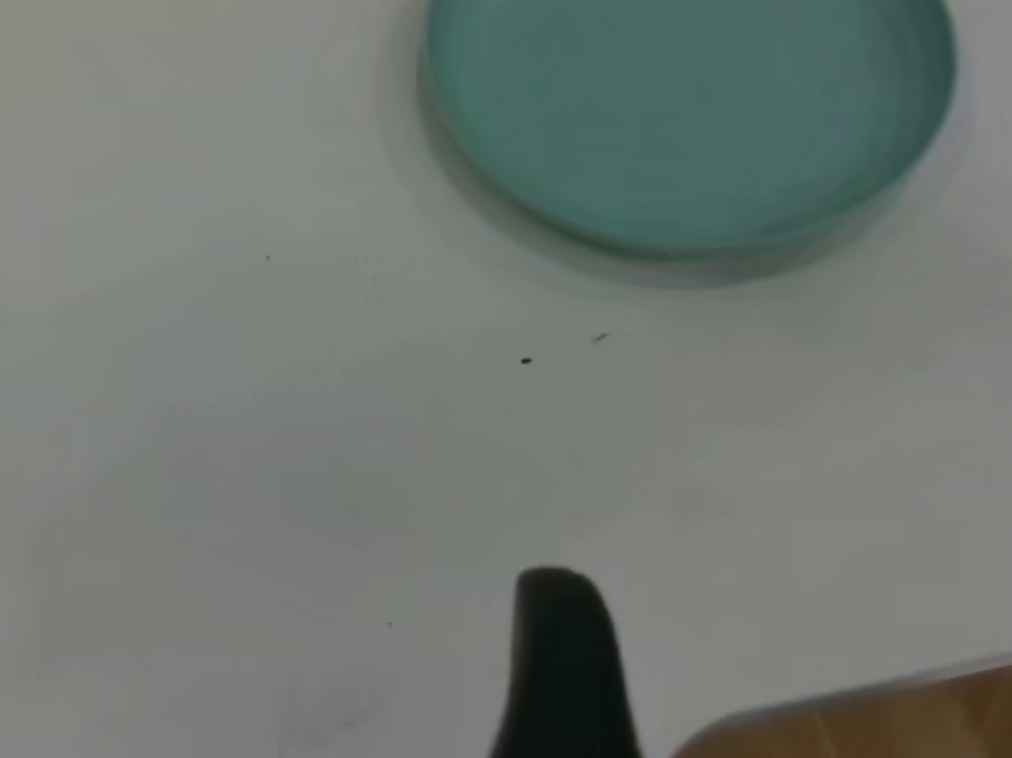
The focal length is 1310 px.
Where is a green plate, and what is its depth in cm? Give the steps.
Location: (687, 50)
Edges: (425, 50), (954, 50)
Size in the image = 954 - 425 = 529 px
Actual size ≈ 20.4 cm
Depth = focal length * actual size / size in the image = 1310 * 20.4 / 529 = 50.5 cm
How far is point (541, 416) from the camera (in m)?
0.463
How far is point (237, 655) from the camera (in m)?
0.430
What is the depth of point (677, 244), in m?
0.480
